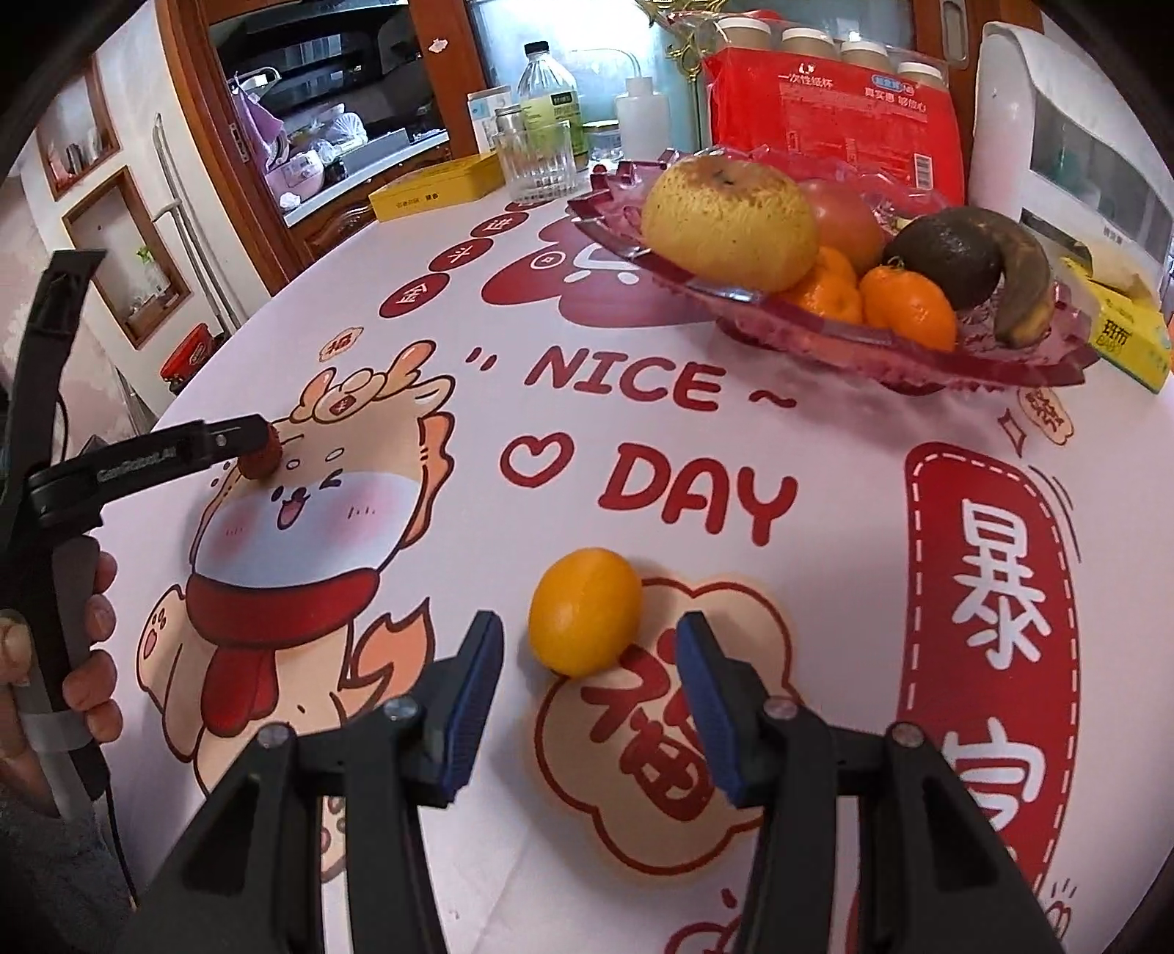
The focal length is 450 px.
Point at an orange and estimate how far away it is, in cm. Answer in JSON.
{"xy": [585, 610], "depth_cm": 11.4}
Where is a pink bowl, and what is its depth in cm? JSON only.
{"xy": [843, 332], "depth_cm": 9.9}
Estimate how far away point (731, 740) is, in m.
0.071
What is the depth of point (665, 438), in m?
0.174
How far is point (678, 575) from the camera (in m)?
0.141
